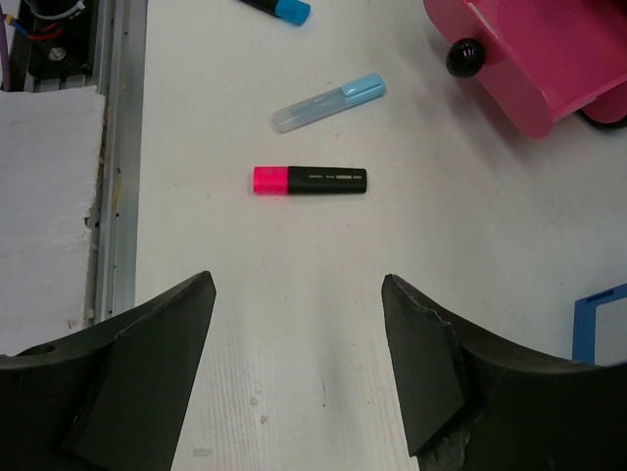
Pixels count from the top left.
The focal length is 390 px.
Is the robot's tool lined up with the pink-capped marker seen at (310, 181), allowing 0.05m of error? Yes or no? No.
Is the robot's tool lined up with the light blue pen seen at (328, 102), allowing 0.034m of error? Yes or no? No.
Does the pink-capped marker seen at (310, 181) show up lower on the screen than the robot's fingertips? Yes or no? No.
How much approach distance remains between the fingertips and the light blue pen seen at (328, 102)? 10.6in.
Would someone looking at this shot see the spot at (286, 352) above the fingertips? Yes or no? No.
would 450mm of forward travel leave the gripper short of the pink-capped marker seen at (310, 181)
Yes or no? No.
